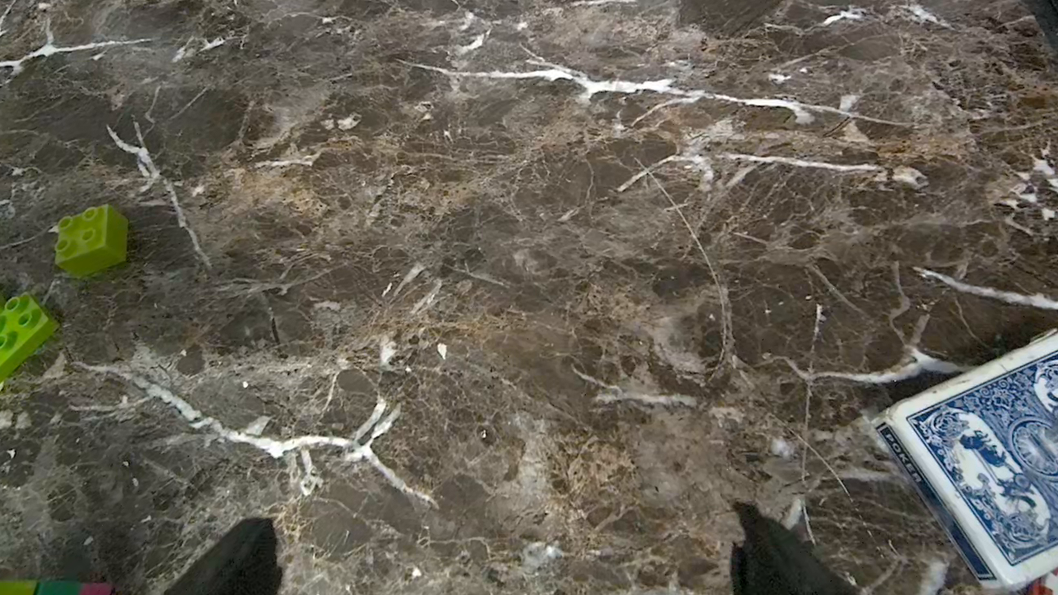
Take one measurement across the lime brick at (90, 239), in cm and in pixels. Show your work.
Actual size: about 3.8 cm
Edges: (80, 213), (103, 272)
Size in the image = sqrt((103 - 80)^2 + (272 - 213)^2) = 63 px
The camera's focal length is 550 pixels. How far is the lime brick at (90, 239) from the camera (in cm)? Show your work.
Depth = focal length * actual size / size in the image = 550 * 3.8 / 63 = 33.2 cm
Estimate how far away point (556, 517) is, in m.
0.25
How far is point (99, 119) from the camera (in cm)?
42.3
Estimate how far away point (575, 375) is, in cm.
28.1
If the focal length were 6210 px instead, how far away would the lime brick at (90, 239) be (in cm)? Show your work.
Depth = focal length * actual size / size in the image = 6210 * 3.8 / 63 = 374.6 cm
